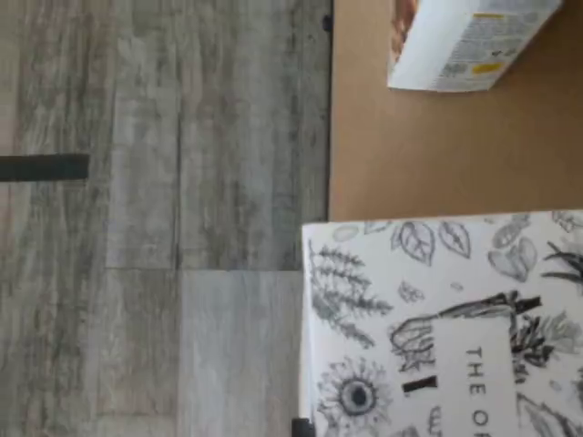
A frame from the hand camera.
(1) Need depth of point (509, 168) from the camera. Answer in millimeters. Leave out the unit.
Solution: 308
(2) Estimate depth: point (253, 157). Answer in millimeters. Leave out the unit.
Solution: 389
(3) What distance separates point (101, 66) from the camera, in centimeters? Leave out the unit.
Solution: 40.0
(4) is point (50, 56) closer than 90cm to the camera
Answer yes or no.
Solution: yes
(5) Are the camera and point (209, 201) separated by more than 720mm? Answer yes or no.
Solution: no
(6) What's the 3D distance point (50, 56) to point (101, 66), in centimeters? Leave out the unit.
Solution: 3.9
